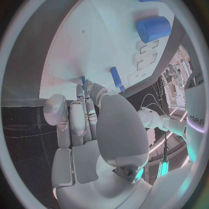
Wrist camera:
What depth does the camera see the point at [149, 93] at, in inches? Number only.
25.1
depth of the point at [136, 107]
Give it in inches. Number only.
28.5
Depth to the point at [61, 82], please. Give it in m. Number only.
0.126
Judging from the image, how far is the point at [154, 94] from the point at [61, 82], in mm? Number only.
949
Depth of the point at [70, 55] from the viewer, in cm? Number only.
7.2
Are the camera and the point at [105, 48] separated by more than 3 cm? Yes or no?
Yes
